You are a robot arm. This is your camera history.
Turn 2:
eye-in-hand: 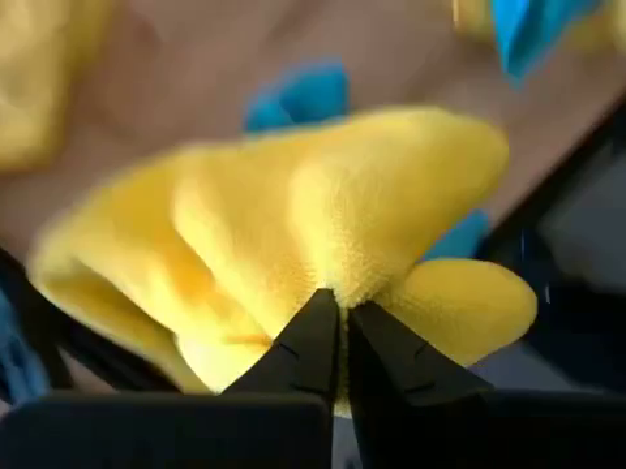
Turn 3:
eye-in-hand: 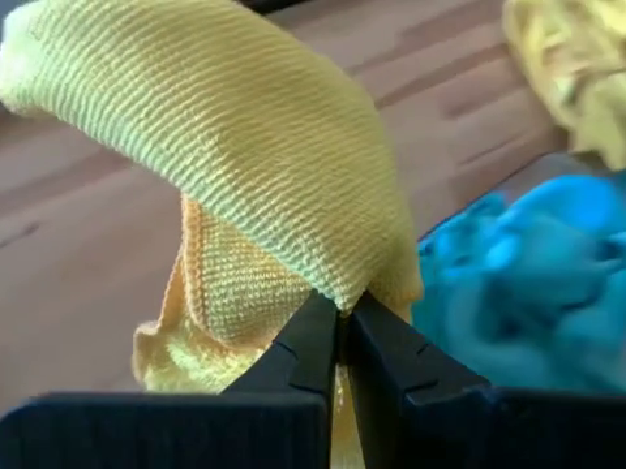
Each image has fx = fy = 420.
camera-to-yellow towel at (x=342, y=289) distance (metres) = 0.096
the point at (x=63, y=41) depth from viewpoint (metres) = 0.098
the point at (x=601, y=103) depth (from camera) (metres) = 0.413
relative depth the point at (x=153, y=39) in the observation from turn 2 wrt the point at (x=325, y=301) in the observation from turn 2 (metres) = 0.183
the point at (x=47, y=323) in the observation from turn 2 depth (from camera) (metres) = 0.265
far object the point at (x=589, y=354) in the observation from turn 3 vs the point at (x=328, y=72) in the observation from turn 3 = point at (x=589, y=354) in the observation from turn 3
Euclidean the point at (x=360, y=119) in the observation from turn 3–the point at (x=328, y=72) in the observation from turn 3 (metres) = 0.016
